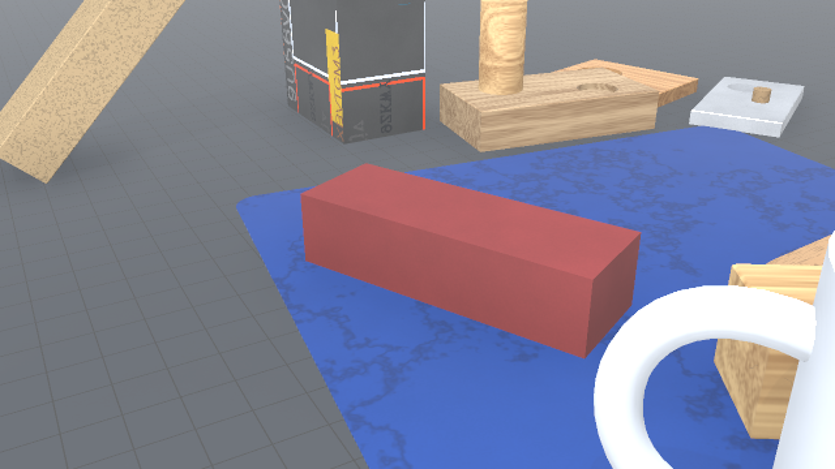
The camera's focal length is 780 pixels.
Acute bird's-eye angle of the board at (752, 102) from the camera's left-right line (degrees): 59
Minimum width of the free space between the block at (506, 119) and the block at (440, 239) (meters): 0.111
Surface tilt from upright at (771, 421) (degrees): 0
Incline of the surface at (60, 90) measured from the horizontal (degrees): 90
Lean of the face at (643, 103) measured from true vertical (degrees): 0
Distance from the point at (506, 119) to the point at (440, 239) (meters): 0.176
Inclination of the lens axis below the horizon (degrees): 26
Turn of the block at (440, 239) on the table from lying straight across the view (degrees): 35
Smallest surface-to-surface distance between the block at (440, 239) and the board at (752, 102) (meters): 0.224
